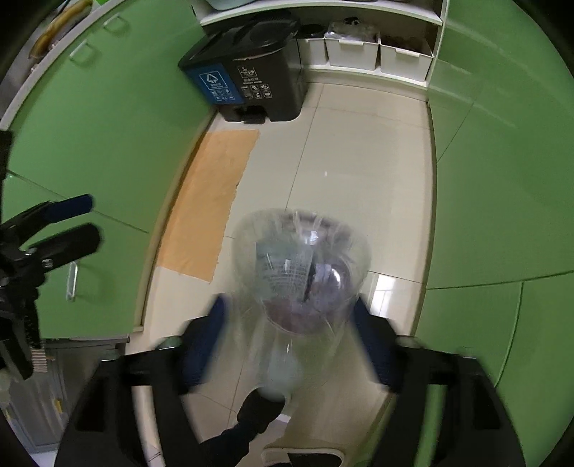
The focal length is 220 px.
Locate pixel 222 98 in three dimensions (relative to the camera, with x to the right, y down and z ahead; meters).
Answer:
(-0.265, -0.575, 0.703)

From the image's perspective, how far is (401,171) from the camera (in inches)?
25.33

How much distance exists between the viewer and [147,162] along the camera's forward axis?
0.608 m

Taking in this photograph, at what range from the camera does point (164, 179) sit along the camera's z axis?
71.6 centimetres

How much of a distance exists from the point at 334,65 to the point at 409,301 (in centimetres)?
95.3

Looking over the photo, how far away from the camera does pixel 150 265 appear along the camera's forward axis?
2.440 ft

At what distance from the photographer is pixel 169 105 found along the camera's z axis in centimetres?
60.0

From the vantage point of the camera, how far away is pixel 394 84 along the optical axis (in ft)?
2.199

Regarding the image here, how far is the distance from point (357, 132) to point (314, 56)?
0.407m

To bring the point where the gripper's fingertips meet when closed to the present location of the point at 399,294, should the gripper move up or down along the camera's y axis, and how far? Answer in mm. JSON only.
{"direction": "down", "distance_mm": 110}

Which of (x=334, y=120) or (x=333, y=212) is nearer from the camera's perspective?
(x=333, y=212)

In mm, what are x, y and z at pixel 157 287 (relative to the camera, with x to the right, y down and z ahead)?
(-523, 172, 752)

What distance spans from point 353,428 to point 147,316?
2.873 feet

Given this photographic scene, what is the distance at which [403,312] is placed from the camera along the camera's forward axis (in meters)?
0.558

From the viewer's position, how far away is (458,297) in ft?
1.064

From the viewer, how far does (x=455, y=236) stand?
0.393m

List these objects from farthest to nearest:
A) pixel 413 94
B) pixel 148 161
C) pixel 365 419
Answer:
pixel 413 94, pixel 148 161, pixel 365 419

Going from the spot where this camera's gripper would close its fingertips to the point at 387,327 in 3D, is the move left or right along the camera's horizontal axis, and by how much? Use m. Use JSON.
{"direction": "right", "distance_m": 0.041}

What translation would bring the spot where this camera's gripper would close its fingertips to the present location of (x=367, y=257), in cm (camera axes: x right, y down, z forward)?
(22.7, 0.1, 48.8)

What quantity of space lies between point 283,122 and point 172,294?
796 mm

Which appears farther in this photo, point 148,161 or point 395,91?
point 395,91

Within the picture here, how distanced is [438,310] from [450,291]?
6.4cm

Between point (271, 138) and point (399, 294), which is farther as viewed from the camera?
point (271, 138)

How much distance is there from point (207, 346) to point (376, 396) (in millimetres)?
674

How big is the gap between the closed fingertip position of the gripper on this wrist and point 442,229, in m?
0.538

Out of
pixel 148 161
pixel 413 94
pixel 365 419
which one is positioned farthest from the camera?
pixel 413 94

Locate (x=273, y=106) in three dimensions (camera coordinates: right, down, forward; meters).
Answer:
(-0.057, -0.516, 0.707)
